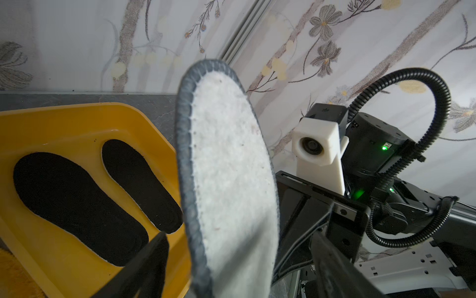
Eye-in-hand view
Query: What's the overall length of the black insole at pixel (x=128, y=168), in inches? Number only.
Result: 9.0
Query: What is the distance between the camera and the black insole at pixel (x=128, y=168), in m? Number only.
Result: 0.351
